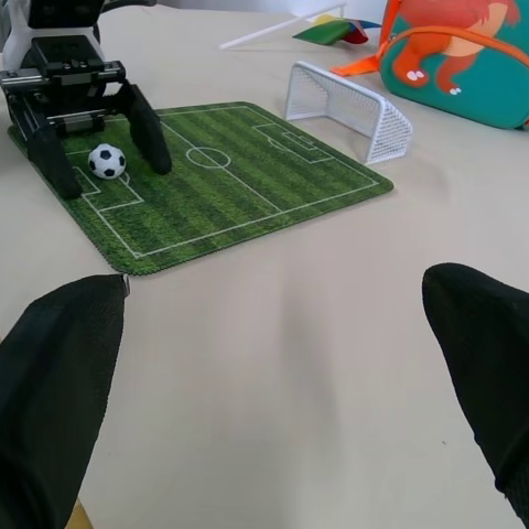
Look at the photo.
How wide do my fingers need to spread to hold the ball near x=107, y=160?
roughly 0.9 in

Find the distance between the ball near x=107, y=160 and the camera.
roughly 10.6 in

